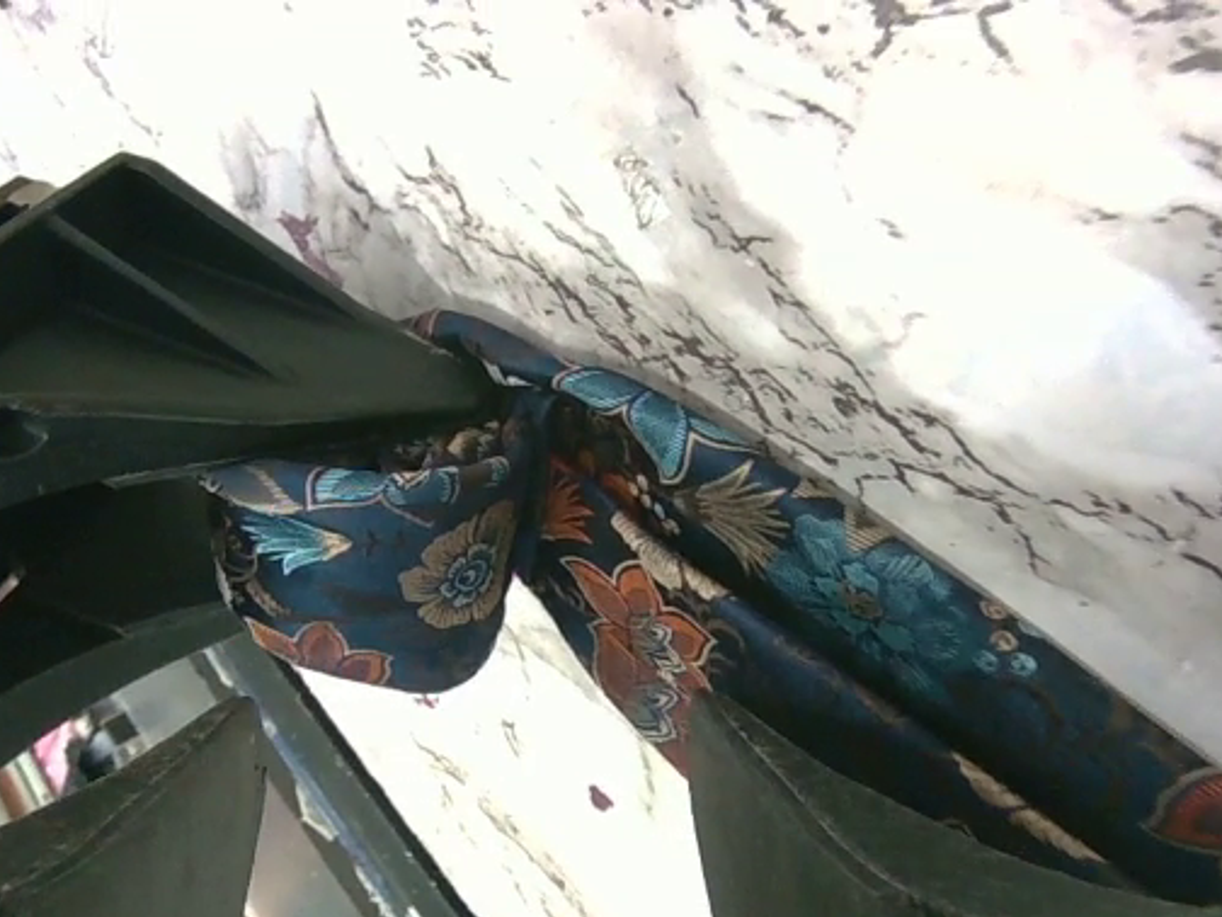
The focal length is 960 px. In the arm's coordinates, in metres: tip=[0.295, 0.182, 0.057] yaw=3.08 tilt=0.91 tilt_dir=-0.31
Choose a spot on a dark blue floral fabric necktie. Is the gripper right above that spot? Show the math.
Dark blue floral fabric necktie: pixel (692, 564)
Spot straight below the gripper: (617, 630)
Offset right in the picture: about 0.010 m
Offset up in the picture: about 0.018 m
Picture right, in the arm's axes = (cos(yaw), sin(yaw)) = (cos(3.08), sin(3.08)) = (-0.998, 0.062)
Picture up, in the arm's axes = (-sin(yaw), cos(yaw)) = (-0.062, -0.998)
Move = offset right * picture right + offset up * picture up = 0.010 * (-0.998, 0.062) + 0.018 * (-0.062, -0.998) = (-0.011, -0.017) m
Goal = tip + move = (0.295, 0.182) + (-0.011, -0.017) = (0.284, 0.165) m
Distance to move = sqrt((-0.011)^2 + (-0.017)^2) = 0.02025 m
Lined up (within 0.02 m)? 0.02025 >= 0.02, so no
